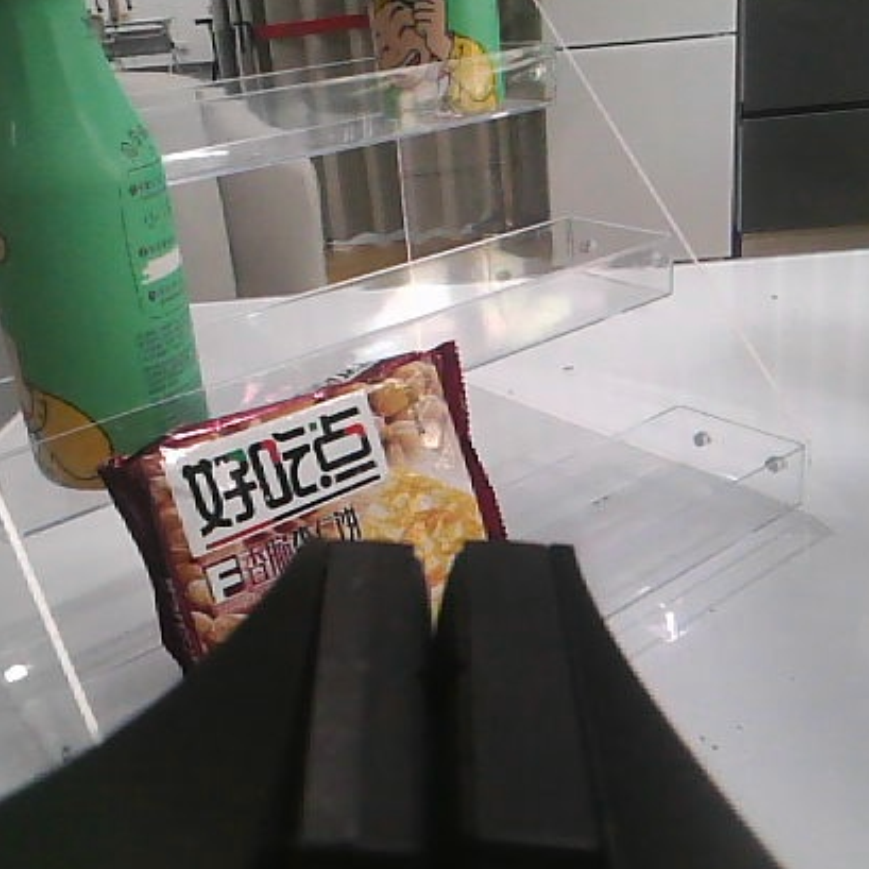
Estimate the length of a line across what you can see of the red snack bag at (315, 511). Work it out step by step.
Actual span ≈ 13.4 cm
Edges: (147, 568), (477, 457)
Apparent span = √((477 - 147)² + (568 - 457)²) = 348 px
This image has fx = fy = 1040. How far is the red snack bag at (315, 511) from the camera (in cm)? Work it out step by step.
Distance = focal length × actual span / apparent span = 1040 × 13.4 / 348 = 40.0 cm
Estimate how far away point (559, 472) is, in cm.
57.7
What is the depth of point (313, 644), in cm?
9.3
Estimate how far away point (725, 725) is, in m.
0.38
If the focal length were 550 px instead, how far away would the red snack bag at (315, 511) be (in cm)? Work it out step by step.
Distance = focal length × actual span / apparent span = 550 × 13.4 / 348 = 21.2 cm
